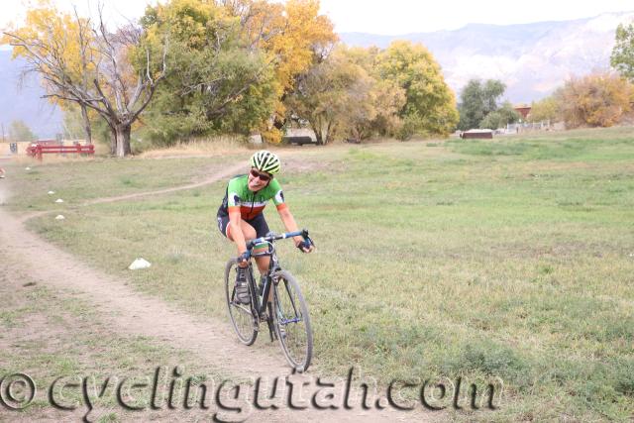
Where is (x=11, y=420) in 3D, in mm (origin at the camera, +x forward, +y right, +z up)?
(5559, -2707, -1851)

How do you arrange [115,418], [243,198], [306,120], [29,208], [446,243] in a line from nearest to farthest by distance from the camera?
[115,418] < [243,198] < [446,243] < [29,208] < [306,120]

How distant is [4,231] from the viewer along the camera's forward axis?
17.3 metres

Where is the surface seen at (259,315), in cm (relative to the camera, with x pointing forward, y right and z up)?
(718, -66, -119)

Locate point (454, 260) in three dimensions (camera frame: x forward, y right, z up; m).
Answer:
(11.73, 2.57, -0.91)

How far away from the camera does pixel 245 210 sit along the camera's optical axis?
7379 mm

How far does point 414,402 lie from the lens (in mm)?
5699

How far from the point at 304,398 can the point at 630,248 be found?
8921mm

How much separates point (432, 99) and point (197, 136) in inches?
1599

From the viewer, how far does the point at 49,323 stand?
865 centimetres

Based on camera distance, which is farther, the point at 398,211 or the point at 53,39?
the point at 53,39

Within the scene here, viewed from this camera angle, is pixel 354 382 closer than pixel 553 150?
Yes

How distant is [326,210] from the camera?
1970 cm

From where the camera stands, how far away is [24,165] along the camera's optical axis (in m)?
42.0

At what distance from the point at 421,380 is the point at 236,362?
6.90ft

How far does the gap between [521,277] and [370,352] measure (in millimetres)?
4276

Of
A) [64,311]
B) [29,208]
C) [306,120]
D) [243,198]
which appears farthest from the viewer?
[306,120]

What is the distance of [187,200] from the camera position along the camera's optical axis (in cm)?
2422

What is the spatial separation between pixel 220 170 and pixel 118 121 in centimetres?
1411

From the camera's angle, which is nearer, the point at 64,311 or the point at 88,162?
the point at 64,311

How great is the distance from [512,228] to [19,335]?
35.9 feet

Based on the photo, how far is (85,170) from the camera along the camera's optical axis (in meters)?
36.8

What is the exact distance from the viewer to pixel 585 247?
12.6 metres
